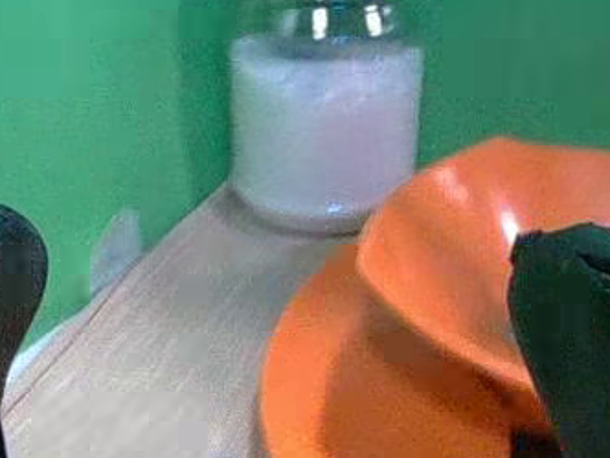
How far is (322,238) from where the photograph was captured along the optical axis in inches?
16.40

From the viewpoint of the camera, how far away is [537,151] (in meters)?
0.366

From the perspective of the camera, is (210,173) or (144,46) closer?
(144,46)

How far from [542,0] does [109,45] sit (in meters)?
0.245

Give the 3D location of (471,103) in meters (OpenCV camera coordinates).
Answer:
(0.100, -0.076, 0.467)

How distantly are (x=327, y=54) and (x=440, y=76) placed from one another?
4.38 inches

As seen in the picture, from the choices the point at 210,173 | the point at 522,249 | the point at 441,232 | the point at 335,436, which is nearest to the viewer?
the point at 522,249

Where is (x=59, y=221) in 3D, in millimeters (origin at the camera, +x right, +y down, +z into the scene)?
(-111, -3, 329)

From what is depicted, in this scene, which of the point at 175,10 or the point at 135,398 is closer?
the point at 135,398

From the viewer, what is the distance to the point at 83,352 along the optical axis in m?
0.320

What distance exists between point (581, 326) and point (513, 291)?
0.019m

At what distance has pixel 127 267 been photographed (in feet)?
1.242

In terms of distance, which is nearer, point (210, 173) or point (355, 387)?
point (355, 387)

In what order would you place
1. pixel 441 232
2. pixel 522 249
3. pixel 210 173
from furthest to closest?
pixel 210 173 → pixel 441 232 → pixel 522 249

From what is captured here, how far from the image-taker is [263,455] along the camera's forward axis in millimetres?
273

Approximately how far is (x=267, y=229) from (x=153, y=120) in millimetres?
88

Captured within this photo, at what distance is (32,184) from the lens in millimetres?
309

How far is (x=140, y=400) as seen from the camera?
0.972 ft

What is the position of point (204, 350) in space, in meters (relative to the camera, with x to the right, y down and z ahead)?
(-0.044, 0.052, 0.325)

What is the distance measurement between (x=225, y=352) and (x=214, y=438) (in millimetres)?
51

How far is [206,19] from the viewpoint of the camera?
16.46 inches

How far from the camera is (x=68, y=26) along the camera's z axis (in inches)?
12.42

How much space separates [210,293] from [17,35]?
15.0cm
